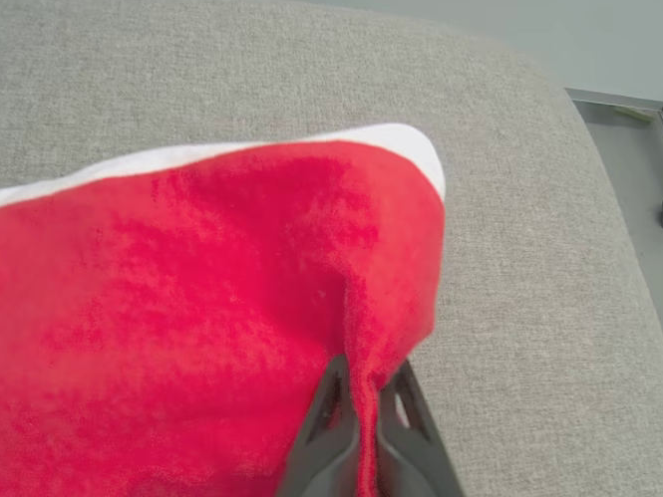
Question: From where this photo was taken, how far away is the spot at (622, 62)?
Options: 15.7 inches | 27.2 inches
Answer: 27.2 inches

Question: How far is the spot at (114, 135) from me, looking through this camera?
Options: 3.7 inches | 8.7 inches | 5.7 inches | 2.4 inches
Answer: 8.7 inches

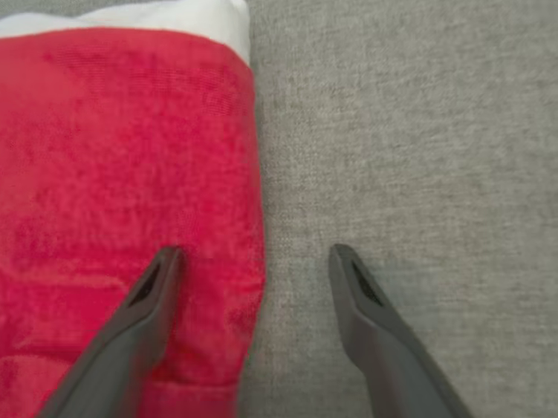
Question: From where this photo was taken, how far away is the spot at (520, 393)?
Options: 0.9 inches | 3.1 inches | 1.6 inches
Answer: 3.1 inches

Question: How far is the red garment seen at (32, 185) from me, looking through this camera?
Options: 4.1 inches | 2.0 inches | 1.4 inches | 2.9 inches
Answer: 4.1 inches

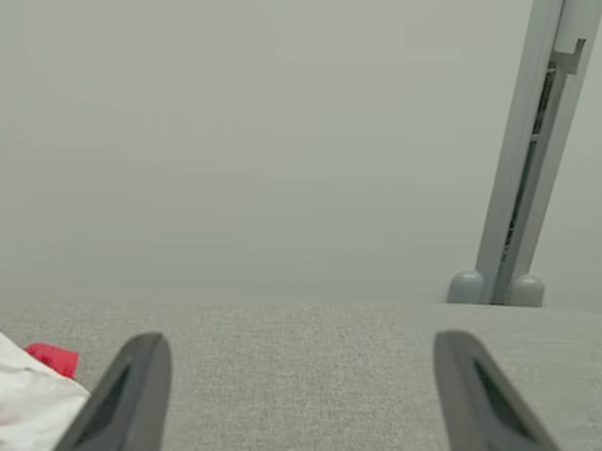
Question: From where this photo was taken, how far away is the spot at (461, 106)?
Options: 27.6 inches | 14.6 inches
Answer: 27.6 inches

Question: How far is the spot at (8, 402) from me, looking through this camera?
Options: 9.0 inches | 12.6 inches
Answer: 9.0 inches

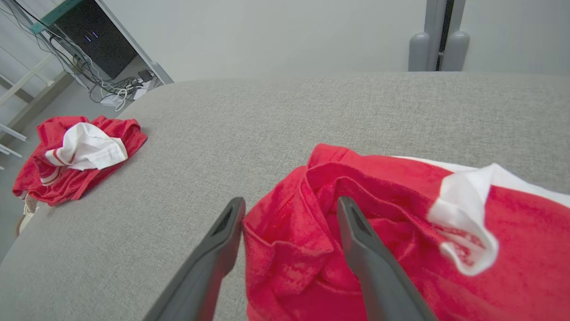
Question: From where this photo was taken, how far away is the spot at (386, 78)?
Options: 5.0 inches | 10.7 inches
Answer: 10.7 inches

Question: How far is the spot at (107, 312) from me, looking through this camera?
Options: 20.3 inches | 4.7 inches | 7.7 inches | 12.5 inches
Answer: 7.7 inches

